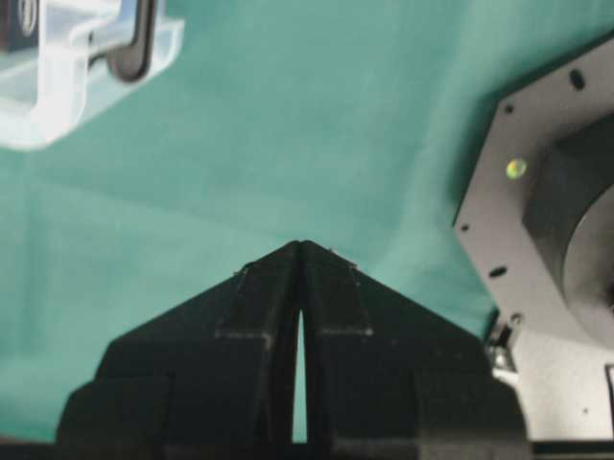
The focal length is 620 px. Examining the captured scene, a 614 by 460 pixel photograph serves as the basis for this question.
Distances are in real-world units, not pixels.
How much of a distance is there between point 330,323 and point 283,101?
316mm

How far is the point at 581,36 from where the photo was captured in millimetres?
362

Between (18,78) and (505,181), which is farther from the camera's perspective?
(505,181)

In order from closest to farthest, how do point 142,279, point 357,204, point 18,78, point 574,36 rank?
point 18,78
point 574,36
point 357,204
point 142,279

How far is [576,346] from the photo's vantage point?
439 mm

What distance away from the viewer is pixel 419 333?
94mm

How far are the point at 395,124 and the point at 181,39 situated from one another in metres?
0.144

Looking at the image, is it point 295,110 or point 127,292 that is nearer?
point 295,110

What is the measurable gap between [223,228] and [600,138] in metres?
0.246

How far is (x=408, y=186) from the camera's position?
0.412 metres

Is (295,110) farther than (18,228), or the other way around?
(18,228)

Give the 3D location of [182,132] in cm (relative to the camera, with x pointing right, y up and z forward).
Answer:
(-8.0, 7.0, 41.5)

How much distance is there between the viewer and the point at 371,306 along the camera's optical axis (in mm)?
107

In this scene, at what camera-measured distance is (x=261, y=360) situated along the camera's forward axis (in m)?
0.090

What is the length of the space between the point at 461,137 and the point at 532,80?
53mm

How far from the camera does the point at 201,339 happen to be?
0.093 m

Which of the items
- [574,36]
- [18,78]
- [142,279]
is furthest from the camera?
[142,279]

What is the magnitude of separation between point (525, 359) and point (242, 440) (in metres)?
0.410

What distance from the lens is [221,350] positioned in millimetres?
90

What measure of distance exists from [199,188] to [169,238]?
0.046 metres

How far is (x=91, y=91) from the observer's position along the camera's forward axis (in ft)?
0.911

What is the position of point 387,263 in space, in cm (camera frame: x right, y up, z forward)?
(5.9, -1.8, 43.7)

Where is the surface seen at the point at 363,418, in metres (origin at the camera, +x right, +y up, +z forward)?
(0.008, -0.023, 0.078)
